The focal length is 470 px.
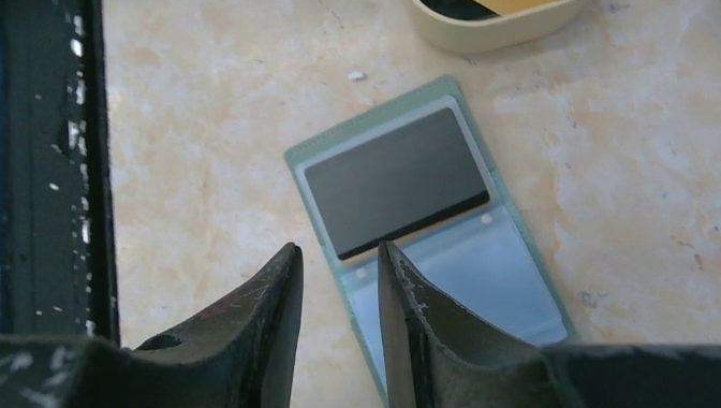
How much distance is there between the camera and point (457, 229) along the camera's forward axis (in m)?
0.239

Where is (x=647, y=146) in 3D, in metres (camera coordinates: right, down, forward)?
(0.146, -0.029, 0.236)

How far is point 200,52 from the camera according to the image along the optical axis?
28.9 centimetres

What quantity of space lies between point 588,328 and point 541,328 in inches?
1.06

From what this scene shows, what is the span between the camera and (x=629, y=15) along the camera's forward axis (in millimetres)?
244

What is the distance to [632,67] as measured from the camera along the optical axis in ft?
0.792

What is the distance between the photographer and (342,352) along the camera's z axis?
0.835ft

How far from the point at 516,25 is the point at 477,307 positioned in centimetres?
13.8

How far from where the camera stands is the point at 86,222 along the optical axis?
29.1cm

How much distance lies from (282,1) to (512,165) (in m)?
0.170

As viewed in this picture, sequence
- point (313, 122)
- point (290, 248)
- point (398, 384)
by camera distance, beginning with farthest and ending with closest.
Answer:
1. point (313, 122)
2. point (290, 248)
3. point (398, 384)

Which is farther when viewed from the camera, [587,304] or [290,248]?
[587,304]

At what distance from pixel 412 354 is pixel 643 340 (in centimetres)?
20.8

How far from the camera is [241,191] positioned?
275mm

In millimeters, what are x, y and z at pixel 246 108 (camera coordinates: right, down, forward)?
(-70, -58, 279)

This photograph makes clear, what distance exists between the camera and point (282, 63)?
278 millimetres

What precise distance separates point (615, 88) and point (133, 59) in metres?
0.290

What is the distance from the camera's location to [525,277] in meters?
0.231

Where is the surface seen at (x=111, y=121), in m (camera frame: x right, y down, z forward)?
(-0.163, -0.053, 0.296)

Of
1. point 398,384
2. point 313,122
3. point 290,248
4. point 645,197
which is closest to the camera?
point 398,384

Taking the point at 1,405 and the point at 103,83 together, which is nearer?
the point at 1,405

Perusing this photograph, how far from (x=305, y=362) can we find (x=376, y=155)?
0.394ft
